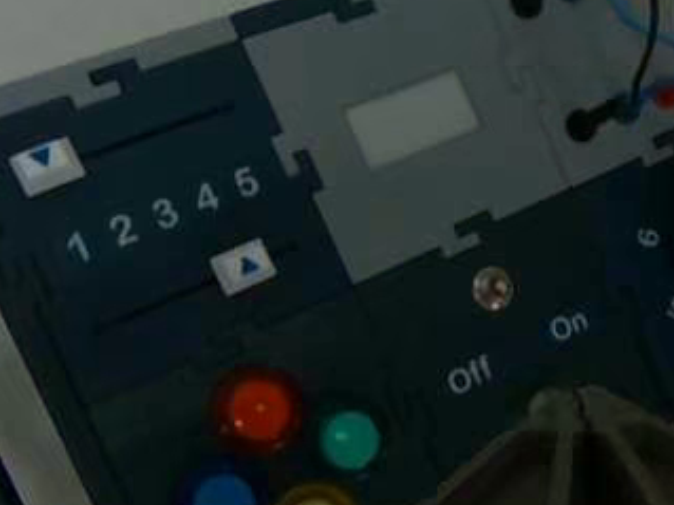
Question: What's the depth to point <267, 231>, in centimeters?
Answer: Roughly 34.1 centimeters

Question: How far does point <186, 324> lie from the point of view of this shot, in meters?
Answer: Roughly 0.331 meters

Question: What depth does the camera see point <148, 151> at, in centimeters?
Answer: Roughly 33.7 centimeters

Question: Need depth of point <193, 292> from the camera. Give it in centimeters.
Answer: Roughly 33.3 centimeters

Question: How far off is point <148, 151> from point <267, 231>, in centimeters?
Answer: Roughly 4.9 centimeters

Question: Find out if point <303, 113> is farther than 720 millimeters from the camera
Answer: No

